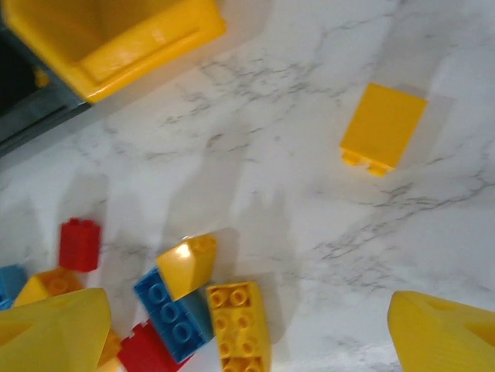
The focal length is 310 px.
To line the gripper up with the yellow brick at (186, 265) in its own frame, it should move 1.6 inches to the left and 2.2 inches down.
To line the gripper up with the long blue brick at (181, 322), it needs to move 1.9 inches to the left.
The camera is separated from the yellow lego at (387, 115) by 6.3 inches.
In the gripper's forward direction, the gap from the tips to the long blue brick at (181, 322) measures 3.3 inches.
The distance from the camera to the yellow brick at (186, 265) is 7.8 inches.
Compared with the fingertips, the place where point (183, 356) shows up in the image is lower.
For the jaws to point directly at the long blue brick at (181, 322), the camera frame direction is down.
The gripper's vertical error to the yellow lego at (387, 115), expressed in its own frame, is 1.6 inches up.
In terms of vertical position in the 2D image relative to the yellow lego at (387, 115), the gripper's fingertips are further down.
